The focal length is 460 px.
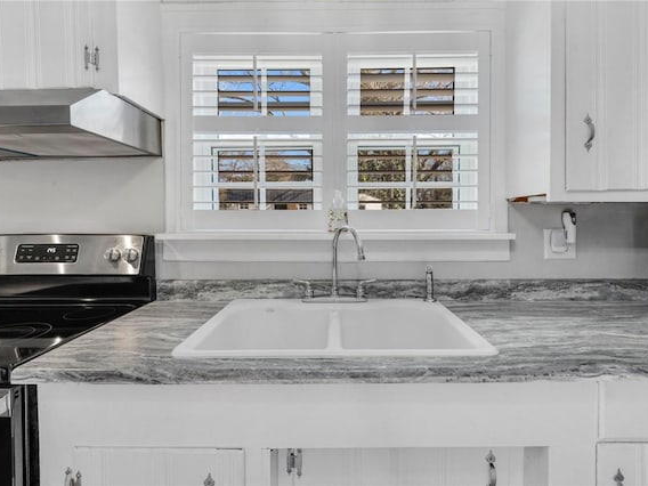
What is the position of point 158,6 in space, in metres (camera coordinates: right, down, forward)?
(-0.60, -0.86, 1.70)

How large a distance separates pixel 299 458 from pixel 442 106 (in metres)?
1.30

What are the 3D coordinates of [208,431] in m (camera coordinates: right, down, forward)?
(-0.25, 0.41, 1.01)

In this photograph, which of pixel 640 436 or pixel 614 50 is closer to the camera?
pixel 640 436

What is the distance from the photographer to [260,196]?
1.76 metres

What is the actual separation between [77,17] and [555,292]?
5.83 feet

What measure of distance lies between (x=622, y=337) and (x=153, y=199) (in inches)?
61.0

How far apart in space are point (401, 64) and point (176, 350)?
129cm

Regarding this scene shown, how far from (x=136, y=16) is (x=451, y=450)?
1.56 meters

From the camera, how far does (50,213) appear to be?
1.73m

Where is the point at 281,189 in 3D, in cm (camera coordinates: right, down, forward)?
(-16, -20, 176)

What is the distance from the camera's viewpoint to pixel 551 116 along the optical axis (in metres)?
1.34

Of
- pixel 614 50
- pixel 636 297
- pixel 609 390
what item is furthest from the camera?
pixel 636 297

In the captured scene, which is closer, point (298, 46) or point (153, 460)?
point (153, 460)

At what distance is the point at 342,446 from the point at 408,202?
99cm

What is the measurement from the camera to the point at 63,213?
1.73 m

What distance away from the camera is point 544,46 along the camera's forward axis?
53.9 inches

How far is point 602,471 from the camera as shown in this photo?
1.01 metres

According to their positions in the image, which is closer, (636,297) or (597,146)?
(597,146)

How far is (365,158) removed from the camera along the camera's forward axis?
5.73 ft

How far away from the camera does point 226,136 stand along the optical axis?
176 cm

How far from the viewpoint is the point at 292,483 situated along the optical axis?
3.69 ft

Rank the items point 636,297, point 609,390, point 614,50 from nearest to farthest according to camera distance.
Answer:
point 609,390, point 614,50, point 636,297
